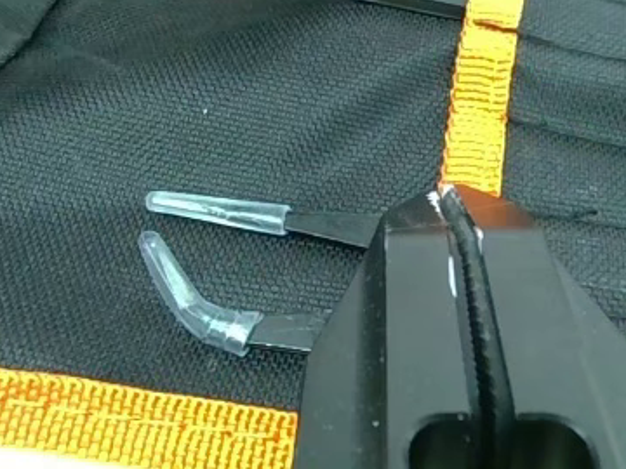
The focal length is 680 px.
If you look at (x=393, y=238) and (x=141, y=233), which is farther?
(x=141, y=233)

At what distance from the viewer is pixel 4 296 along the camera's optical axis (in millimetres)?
110

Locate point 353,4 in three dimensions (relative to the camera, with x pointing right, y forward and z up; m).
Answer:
(0.008, 0.134, 0.046)

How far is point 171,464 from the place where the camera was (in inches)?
3.82

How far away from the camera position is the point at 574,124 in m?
0.12

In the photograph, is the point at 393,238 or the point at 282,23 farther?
the point at 282,23

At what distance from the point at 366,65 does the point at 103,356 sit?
0.218 ft

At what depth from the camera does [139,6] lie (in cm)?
13.9

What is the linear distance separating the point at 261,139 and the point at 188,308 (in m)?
0.03

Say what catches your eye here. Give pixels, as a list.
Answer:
- orange band (491, 14)

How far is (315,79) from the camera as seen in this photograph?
0.12m

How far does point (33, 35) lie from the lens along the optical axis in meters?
0.14

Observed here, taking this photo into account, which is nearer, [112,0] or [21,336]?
[21,336]

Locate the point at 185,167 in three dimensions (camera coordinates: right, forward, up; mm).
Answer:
(-21, 118, 12)

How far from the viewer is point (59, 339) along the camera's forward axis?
106 millimetres

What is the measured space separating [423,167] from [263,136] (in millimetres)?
28

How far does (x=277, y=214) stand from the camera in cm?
11.1

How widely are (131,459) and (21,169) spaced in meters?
0.05
